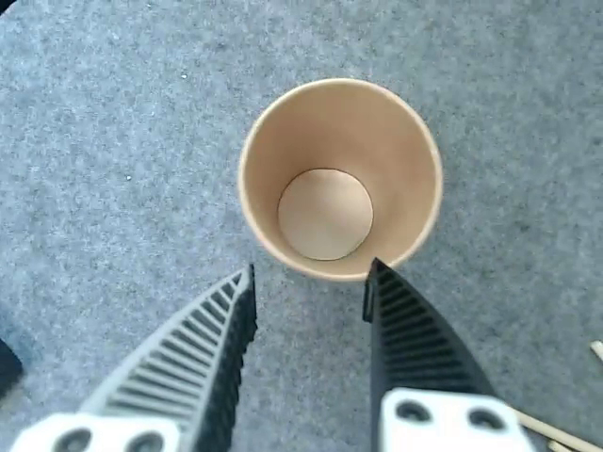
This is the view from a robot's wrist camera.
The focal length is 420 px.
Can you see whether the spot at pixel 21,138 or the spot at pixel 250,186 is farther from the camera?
spot at pixel 21,138
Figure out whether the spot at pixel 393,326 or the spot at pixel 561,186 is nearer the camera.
spot at pixel 393,326
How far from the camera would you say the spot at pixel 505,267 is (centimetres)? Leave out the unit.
23.4
